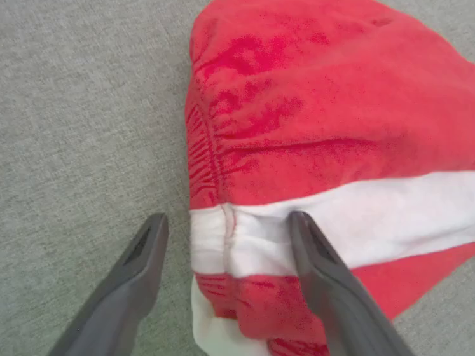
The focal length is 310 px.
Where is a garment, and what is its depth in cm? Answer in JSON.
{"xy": [358, 129], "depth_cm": 10.4}
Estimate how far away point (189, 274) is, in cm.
12.4
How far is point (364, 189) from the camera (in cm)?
11.4
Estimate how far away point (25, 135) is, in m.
0.119
